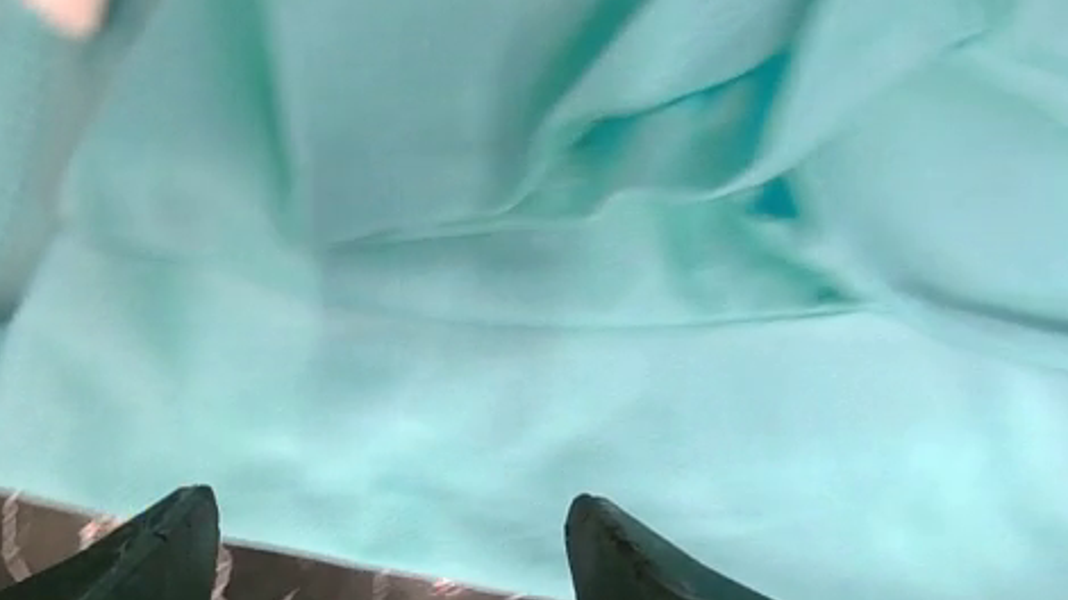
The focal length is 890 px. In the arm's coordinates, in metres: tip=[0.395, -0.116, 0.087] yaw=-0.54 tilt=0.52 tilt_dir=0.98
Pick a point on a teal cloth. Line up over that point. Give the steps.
Teal cloth: at (462, 192)
Going straight down, the gripper lands at: (387, 388)
Gap right in the picture ≈ 0.017 m
Gap up in the picture ≈ 0.046 m
Picture right, in the arm's axes = (cos(yaw), sin(yaw)) = (cos(-0.54), sin(-0.54)) = (0.858, -0.514)
Picture up, in the arm's axes = (-sin(yaw), cos(yaw)) = (0.514, 0.858)
Move = gap right × picture right + gap up × picture up = 0.017 × (0.858, -0.514) + 0.046 × (0.514, 0.858) = (0.038, 0.031) m
Goal = tip + move = (0.395, -0.116) + (0.038, 0.031) = (0.433, -0.085) m
Length of the move = √(0.038² + 0.031²) = 0.049 m
Lined up already (within 0.02 m)? 0.049 ≥ 0.02, so no
